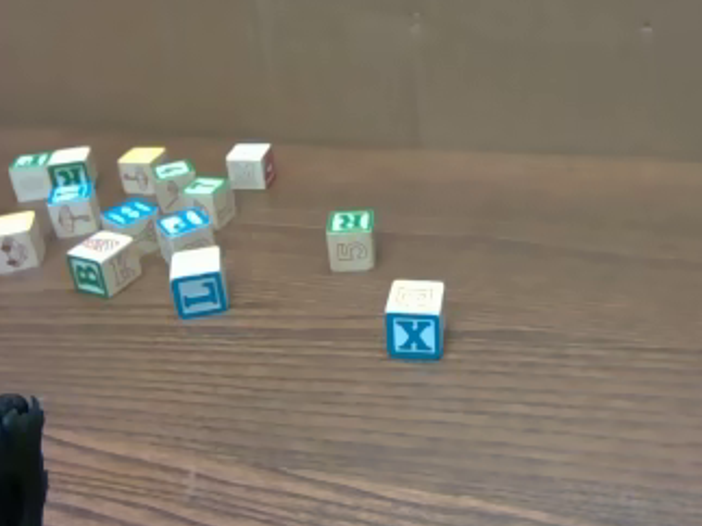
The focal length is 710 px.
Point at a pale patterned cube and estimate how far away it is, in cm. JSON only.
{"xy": [14, 238], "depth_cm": 47.9}
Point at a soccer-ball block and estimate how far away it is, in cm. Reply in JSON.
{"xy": [414, 314], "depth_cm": 37.5}
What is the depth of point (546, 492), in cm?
30.4
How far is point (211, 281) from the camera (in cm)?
42.4
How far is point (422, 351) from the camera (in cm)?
38.3
